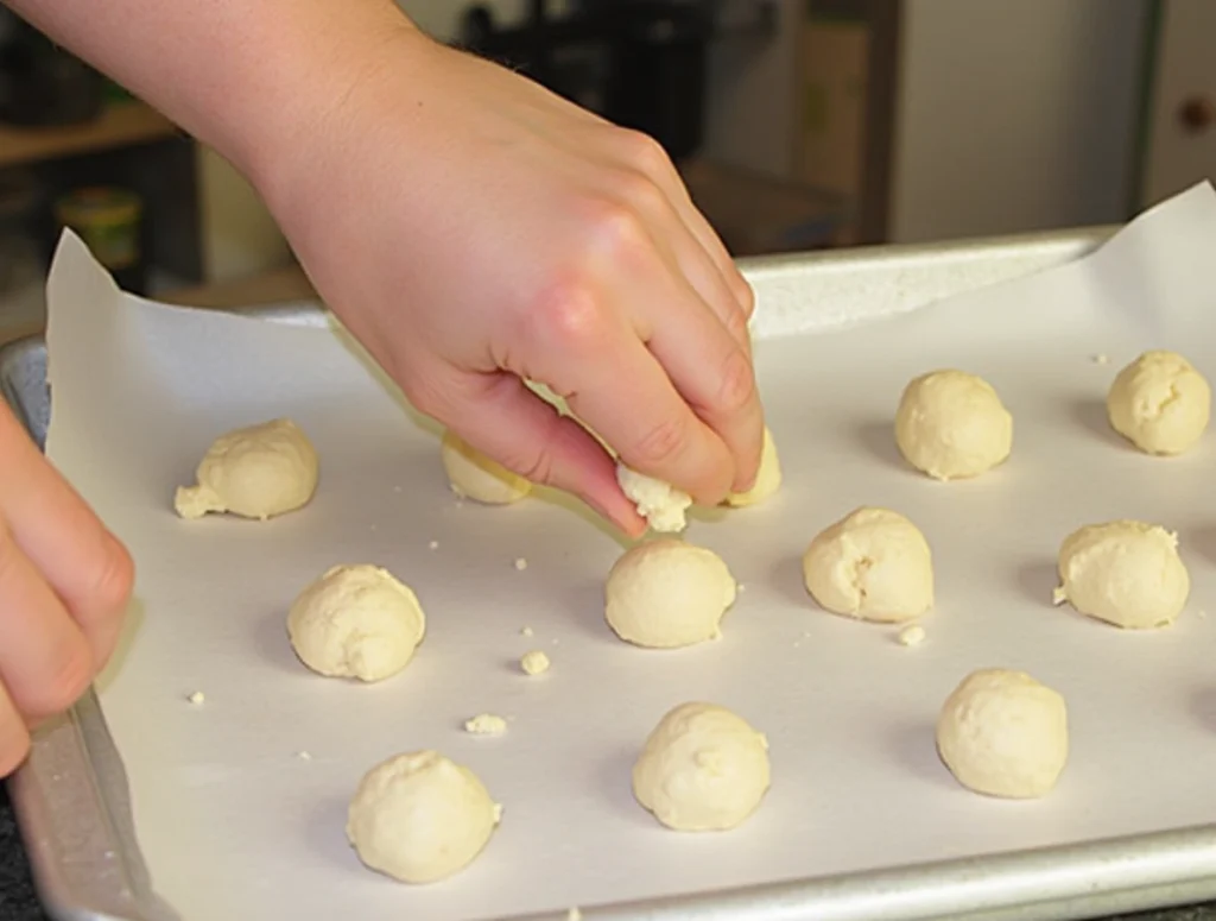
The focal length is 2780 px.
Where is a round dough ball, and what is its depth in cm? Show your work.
Location: (420, 818)
Edges: (347, 824), (501, 811)
Span in pixels = √((501 − 347)² + (824 − 811)²) = 155 px
Physical span ≈ 3.5 cm
Distance from the camera = focal length × physical span / span in pixels = 2780 × 3.5 / 155 = 62.8 cm
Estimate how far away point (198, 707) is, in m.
0.684
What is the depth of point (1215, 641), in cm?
72.0
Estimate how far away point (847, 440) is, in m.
0.815
